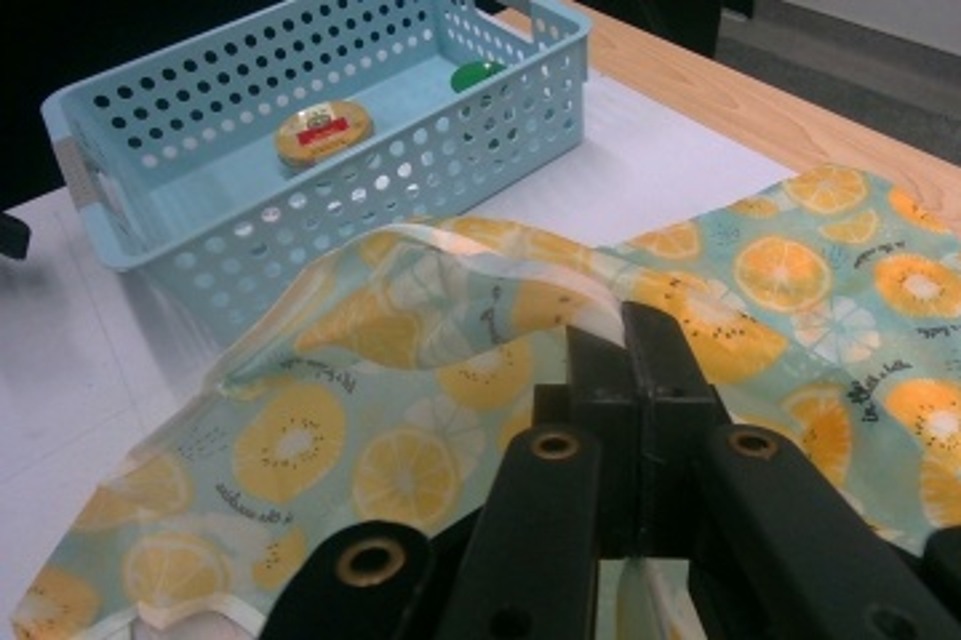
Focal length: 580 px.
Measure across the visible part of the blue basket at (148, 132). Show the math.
Physical size ~ 28.3 cm
Edge pixels: (90, 236), (585, 44)
Size in pixels = sqrt((585 - 90)**2 + (236 - 44)**2) = 531 px
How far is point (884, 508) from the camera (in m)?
0.236
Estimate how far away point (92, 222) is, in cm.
28.2
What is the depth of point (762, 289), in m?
0.313
